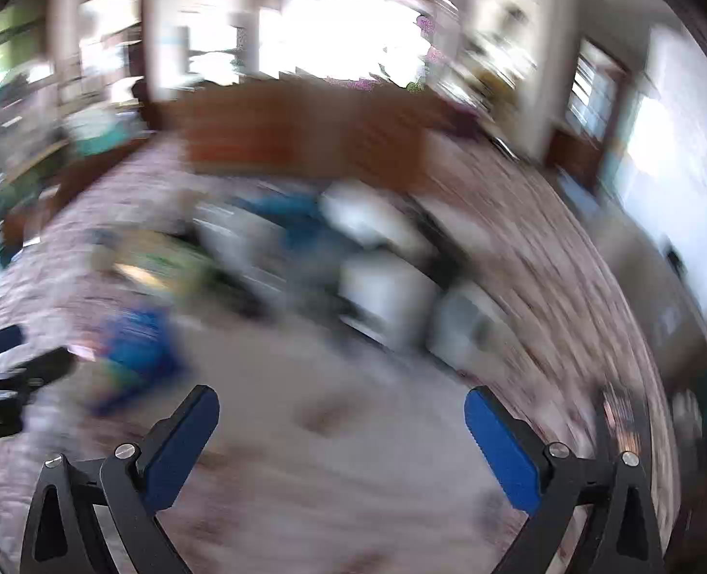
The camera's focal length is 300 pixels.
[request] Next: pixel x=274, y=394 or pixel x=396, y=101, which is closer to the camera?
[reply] Pixel x=274, y=394.
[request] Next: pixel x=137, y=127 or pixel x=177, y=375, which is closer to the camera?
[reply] Pixel x=177, y=375.
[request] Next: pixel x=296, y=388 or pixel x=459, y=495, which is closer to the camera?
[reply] Pixel x=459, y=495.
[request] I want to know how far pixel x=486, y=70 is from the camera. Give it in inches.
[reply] 72 inches.
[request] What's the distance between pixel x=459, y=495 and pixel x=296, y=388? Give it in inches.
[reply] 4 inches.
